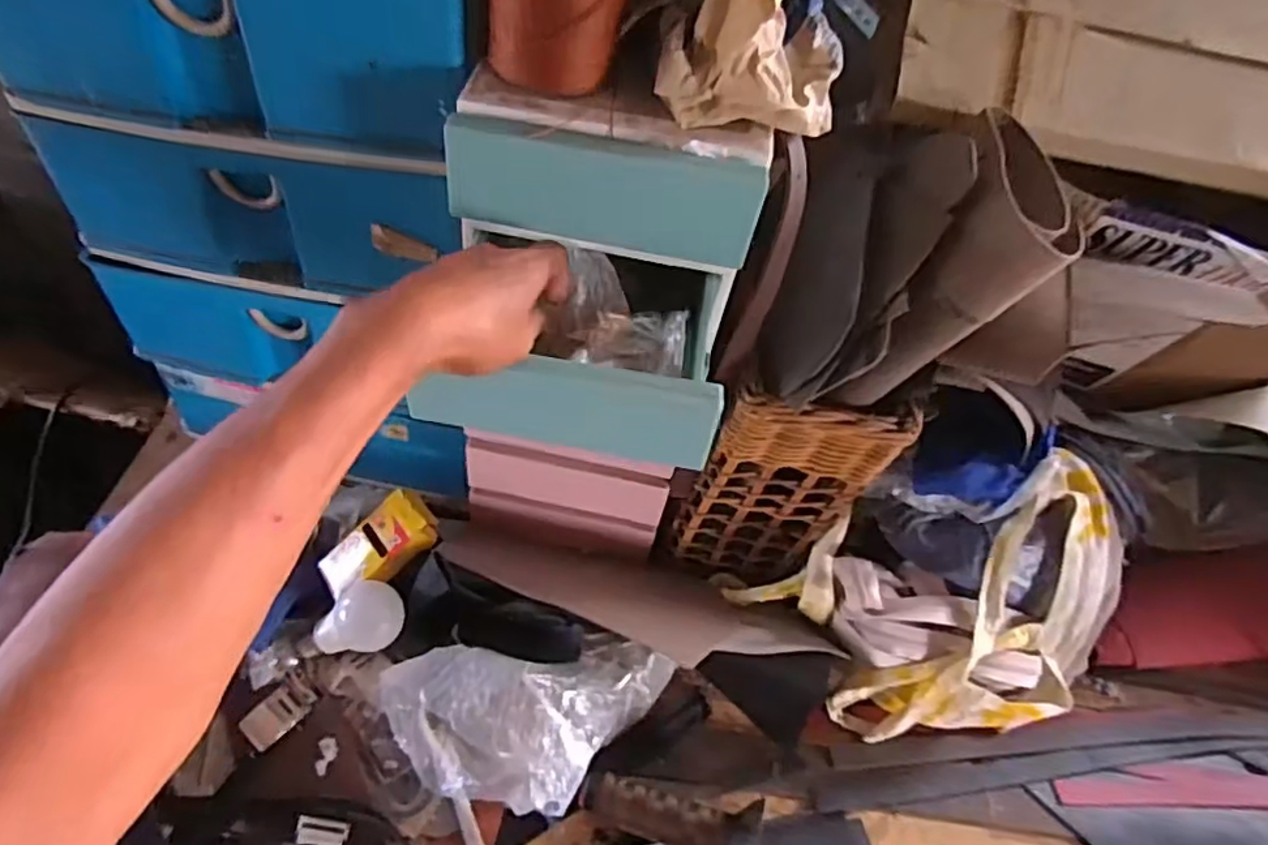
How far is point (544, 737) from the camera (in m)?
0.553
